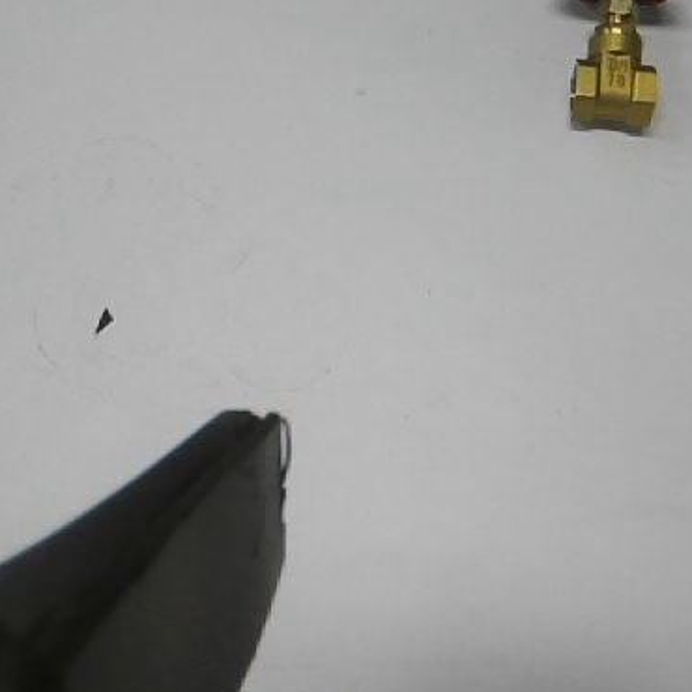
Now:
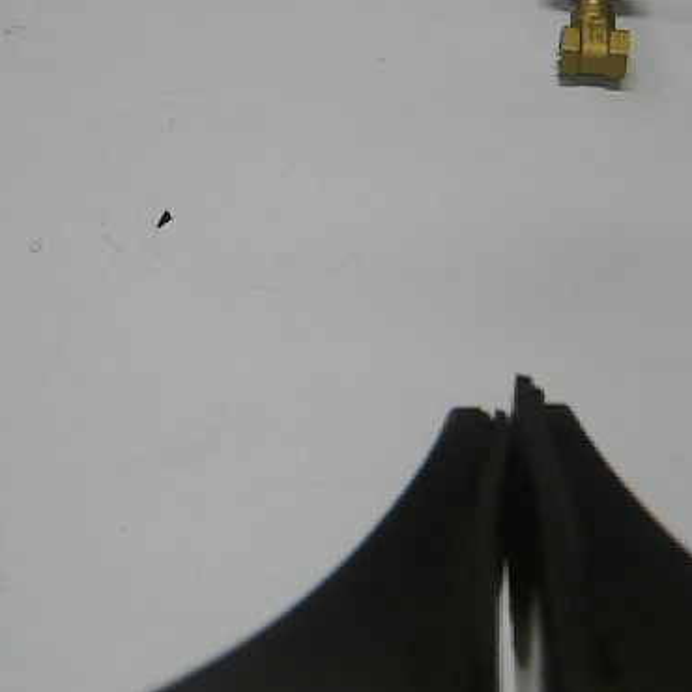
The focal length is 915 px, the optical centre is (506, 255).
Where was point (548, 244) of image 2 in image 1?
[548, 354]
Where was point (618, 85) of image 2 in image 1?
[641, 132]
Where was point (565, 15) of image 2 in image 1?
[582, 34]
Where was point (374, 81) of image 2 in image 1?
[352, 122]
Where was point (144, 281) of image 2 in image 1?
[82, 406]
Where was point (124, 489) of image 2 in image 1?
hidden
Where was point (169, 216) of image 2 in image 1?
[109, 315]
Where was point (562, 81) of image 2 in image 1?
[575, 125]
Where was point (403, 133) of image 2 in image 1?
[383, 198]
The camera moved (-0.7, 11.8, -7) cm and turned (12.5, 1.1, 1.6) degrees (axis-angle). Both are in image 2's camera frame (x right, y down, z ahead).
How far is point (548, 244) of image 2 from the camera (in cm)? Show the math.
Match in image 1: (548, 354)
Lens distortion: small
Without the rotation = (548, 354) rotated by (-12.5, -1.1, -1.6) degrees = (538, 563)
Parallax in y = 563 - 244 = 319 px
Pixels from centre = 563 - 255 = 308 px
Depth = (focal length · move down - pixels from centre · move ahead) / parallax = (915 · 11.8 - 308 · (-7)) / 319 = (10797 - (-2156)) / 319 = 12953 / 319 = 40.6 cm
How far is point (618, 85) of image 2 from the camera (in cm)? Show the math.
Match in image 1: (641, 132)
Lens distortion: small
Without the rotation = (641, 132) rotated by (-12.5, -1.1, -1.6) degrees = (622, 329)
Parallax in y = 329 - 85 = 244 px
Pixels from centre = 329 - 255 = 74 px
Depth = (focal length · move down - pixels from centre · move ahead) / parallax = (915 · 11.8 - 74 · (-7)) / 244 = (10797 - (-518)) / 244 = 11315 / 244 = 46.4 cm
